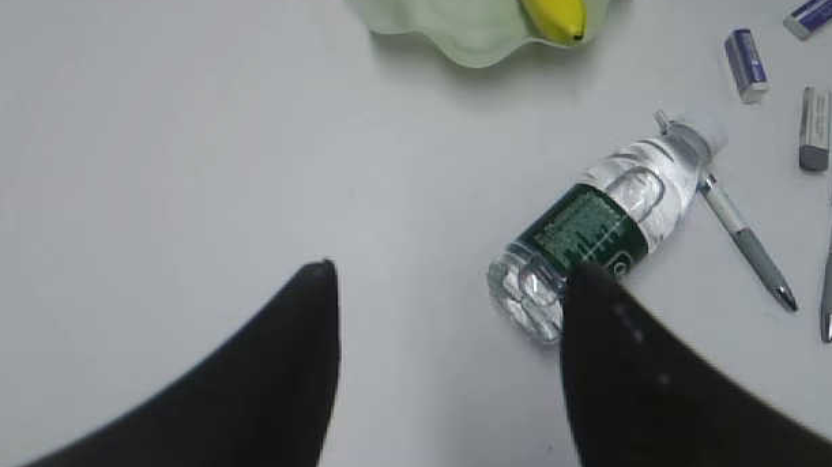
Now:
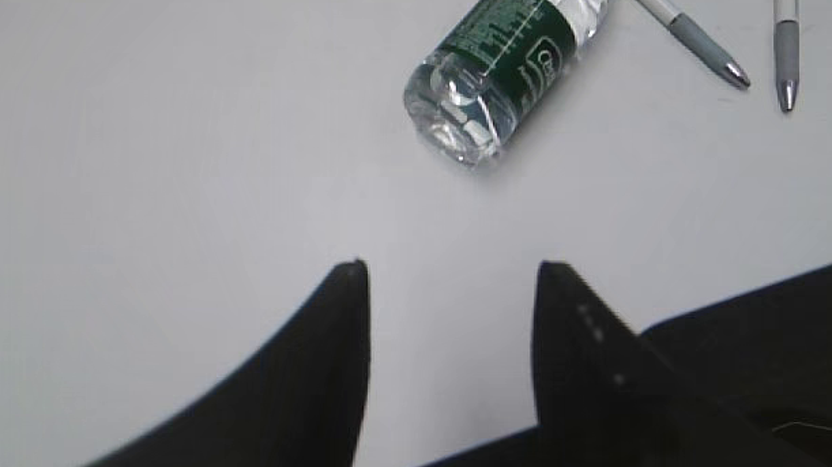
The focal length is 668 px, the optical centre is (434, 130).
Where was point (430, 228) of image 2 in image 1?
[491, 392]
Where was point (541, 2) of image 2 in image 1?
[624, 217]
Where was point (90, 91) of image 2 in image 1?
[210, 198]
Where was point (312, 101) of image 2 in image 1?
[402, 245]
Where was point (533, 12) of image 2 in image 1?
[615, 227]
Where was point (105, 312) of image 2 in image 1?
hidden
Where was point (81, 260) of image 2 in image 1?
[188, 362]
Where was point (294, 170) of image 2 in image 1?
[379, 311]
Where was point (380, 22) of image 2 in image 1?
[471, 177]
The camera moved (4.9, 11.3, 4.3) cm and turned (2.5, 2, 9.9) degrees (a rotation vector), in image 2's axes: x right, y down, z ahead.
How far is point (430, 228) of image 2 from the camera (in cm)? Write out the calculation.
In image 1: (491, 392)
Lens distortion: small
Without the rotation = (491, 392) rotated by (-2.5, -2, -9.9) degrees = (516, 413)
Disparity in y = 413 − 228 = 185 px
Pixels from centre = 413 − 130 = 283 px
Depth = (focal length × move down − pixels from centre × move ahead) / disparity = (668 × 11.3 − 283 × 4.3) / 185 = (7548.4 − 1216.9) / 185 = 6331.5 / 185 = 34.2 cm
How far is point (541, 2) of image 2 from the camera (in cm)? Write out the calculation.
In image 1: (624, 217)
Lens distortion: small
Without the rotation = (624, 217) rotated by (-2.5, -2, -9.9) degrees = (615, 214)
Disparity in y = 214 − 2 = 212 px
Pixels from centre = 214 − 130 = 84 px
Depth = (focal length × move down − pixels from centre × move ahead) / disparity = (668 × 11.3 − 84 × 4.3) / 212 = (7548.4 − 361.2) / 212 = 7187.2 / 212 = 33.9 cm
